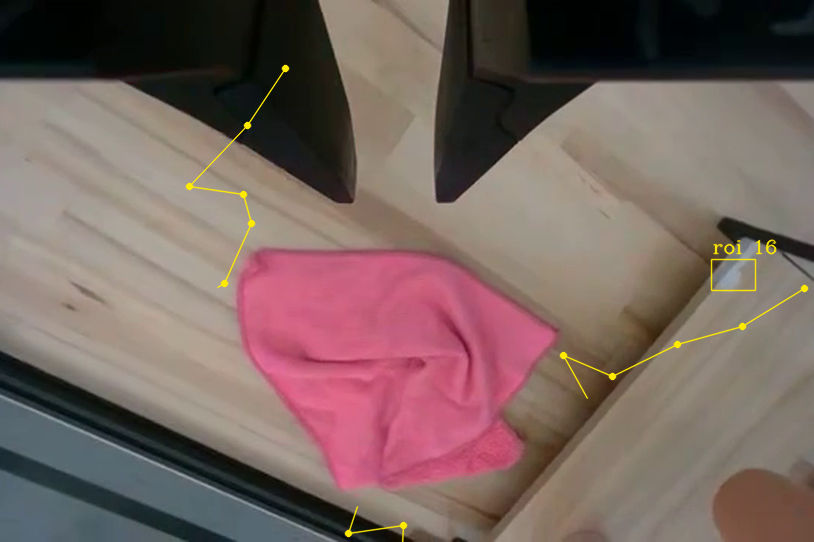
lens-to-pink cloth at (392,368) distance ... 41.3 cm.
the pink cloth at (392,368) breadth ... 23.4 cm.
